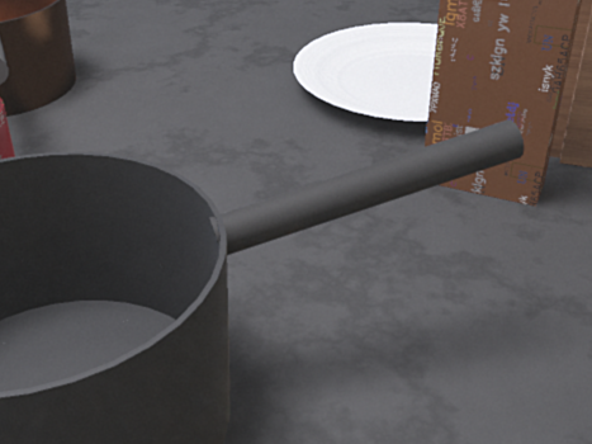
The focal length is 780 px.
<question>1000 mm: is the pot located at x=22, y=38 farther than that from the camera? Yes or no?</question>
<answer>No</answer>
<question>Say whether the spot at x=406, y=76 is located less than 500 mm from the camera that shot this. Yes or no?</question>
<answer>No</answer>
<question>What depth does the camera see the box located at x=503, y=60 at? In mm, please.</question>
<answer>576 mm</answer>
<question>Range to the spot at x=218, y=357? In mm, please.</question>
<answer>391 mm</answer>
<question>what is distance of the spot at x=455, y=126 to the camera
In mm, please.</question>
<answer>619 mm</answer>
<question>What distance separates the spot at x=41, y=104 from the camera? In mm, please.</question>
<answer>777 mm</answer>
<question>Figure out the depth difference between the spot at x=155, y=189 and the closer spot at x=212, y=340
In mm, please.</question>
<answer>84 mm</answer>
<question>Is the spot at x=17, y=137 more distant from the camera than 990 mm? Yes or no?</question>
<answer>No</answer>
